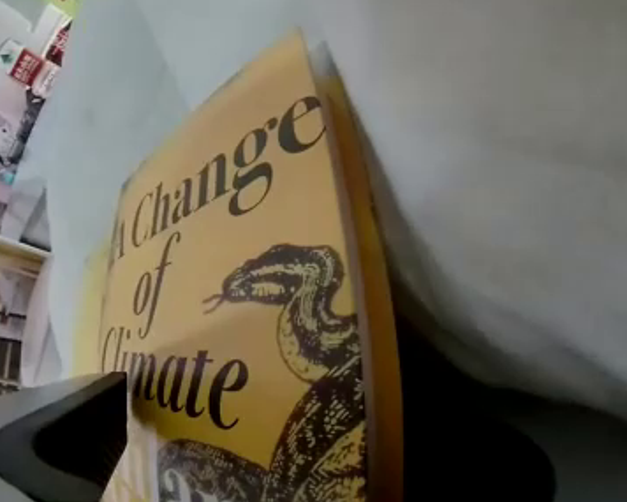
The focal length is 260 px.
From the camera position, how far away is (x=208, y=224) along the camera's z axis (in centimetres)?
10.7

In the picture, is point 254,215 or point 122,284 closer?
point 254,215

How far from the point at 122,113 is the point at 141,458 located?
0.265 m

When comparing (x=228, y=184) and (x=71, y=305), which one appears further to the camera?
(x=71, y=305)

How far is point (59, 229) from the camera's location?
264 millimetres

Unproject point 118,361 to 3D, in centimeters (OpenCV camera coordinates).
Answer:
(-10.5, 6.3, 11.7)

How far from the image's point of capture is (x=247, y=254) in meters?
0.096

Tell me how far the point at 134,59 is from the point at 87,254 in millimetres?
220

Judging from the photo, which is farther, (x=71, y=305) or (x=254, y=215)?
(x=71, y=305)

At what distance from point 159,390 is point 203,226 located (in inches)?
3.09

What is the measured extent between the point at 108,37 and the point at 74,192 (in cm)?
18.4

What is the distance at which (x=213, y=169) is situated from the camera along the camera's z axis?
11.3 cm

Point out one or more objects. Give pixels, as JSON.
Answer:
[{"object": "book", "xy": [247, 374]}]

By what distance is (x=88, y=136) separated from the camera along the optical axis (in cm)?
21.0

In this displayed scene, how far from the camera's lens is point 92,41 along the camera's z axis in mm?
176

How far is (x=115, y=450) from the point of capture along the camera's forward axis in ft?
0.288

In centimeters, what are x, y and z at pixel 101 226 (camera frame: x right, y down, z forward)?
(-22.3, -2.6, 22.7)

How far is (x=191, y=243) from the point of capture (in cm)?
10.9
